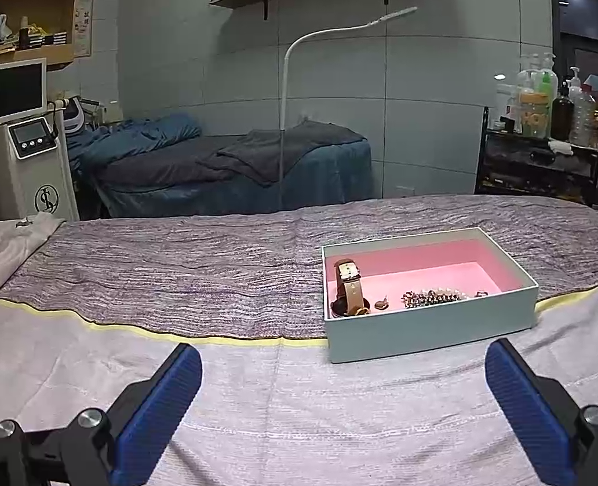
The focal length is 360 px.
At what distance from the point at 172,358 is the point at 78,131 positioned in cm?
253.4

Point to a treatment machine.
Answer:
(31, 151)

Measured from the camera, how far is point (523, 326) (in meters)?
0.29

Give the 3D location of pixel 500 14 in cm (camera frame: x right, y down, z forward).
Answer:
(79.5, -95.7, 106.2)

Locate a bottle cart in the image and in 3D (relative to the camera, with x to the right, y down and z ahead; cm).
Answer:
(538, 151), at (62.1, -24.5, 75.6)

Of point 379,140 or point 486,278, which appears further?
point 379,140

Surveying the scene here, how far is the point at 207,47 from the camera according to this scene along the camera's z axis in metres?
1.96

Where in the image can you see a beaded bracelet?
(431, 299)

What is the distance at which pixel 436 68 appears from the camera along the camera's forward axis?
131.8cm

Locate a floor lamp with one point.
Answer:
(283, 94)

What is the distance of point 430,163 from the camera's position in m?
1.50

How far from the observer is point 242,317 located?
39.7 centimetres

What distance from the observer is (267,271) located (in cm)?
46.7

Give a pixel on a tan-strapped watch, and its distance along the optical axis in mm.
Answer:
(349, 293), 343 mm

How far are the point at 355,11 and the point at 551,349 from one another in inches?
65.45

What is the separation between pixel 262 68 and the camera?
5.897ft

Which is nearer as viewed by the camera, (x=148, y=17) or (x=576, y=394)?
(x=576, y=394)

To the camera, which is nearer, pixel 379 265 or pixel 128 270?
pixel 379 265

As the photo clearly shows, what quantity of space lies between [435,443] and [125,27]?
3334mm

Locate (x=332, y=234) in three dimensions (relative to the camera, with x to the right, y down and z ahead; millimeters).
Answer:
(52, -13, 551)

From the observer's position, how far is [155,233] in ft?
2.10

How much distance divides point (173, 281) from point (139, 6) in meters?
2.84
